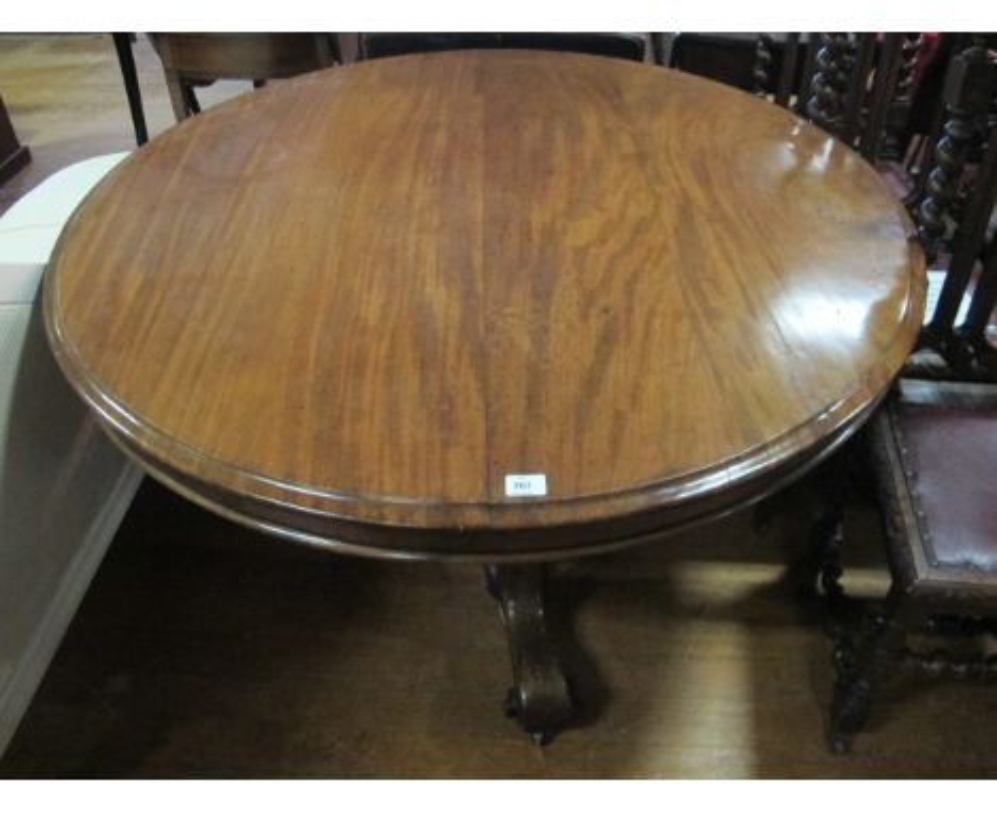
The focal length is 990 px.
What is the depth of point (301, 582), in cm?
211.8
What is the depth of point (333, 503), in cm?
120.2
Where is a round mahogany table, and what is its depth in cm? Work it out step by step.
Location: (486, 307)
Edge pixels: (45, 314), (921, 301)
Apparent size = sqrt((921 - 45)^2 + (314 - 301)^2) = 876 px
Actual size: about 123.4 cm
Depth = focal length * actual size / apparent size = 990 * 123.4 / 876 = 139.5 cm
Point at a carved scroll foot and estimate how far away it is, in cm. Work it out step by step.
Location: (531, 653)
Edge pixels: (512, 565), (548, 742)
Apparent size = sqrt((548 - 512)^2 + (742 - 565)^2) = 181 px
Actual size: about 32.7 cm
Depth = focal length * actual size / apparent size = 990 * 32.7 / 181 = 178.9 cm
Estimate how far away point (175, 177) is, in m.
1.64
